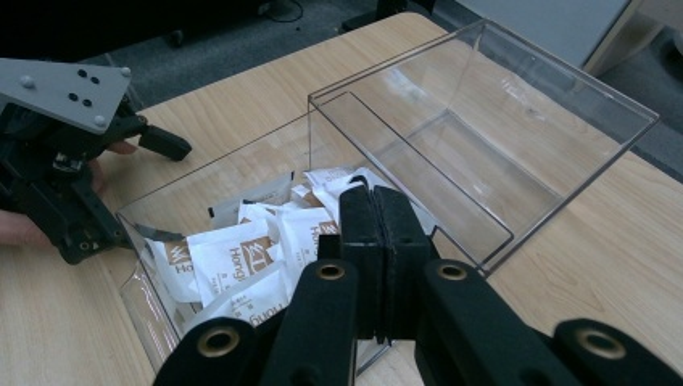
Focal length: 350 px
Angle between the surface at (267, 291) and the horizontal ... 23 deg
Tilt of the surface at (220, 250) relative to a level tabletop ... 13 deg
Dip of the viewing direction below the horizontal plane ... 56 deg
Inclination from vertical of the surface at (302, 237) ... 76 deg
